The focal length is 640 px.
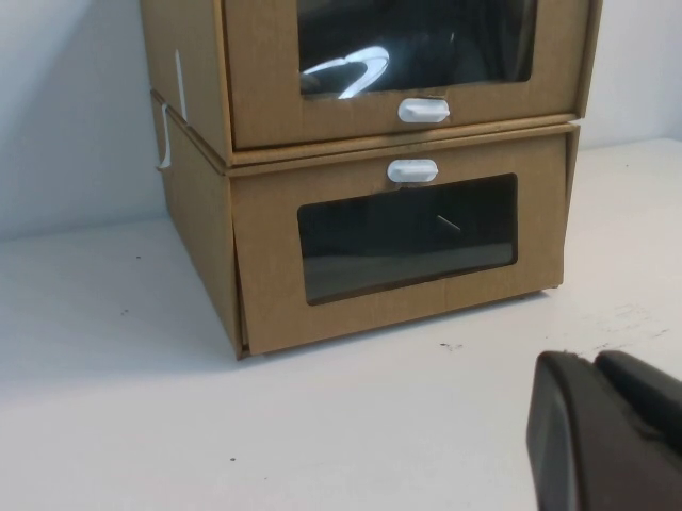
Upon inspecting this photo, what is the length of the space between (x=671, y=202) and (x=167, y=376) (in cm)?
59.4

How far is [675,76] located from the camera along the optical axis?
37.54 inches

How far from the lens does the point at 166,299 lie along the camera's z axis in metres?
0.546

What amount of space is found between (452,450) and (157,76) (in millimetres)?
442

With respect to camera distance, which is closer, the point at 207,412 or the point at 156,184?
the point at 207,412

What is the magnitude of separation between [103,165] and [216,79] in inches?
13.46

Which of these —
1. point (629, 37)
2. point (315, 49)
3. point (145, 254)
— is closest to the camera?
point (315, 49)

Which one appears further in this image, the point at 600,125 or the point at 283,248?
the point at 600,125

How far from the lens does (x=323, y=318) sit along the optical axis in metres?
0.467

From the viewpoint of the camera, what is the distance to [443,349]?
18.42 inches

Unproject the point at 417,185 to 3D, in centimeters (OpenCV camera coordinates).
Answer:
(5.8, -5.5, 45.5)

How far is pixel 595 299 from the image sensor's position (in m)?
0.532

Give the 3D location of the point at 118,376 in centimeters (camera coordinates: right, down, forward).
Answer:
(-14.7, 7.7, 44.5)

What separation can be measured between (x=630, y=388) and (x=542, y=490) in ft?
0.076

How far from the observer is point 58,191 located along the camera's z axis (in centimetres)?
68.1

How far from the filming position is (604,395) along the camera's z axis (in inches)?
3.84

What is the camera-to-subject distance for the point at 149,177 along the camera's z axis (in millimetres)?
711

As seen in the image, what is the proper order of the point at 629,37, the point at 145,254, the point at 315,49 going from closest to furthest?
the point at 315,49
the point at 145,254
the point at 629,37

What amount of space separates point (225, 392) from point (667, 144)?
0.821 meters

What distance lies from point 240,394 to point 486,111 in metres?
0.259

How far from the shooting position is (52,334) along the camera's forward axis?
49.6 centimetres

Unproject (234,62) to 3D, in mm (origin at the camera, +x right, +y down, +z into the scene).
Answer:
(-59, -120, 384)

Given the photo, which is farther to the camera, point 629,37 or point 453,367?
point 629,37
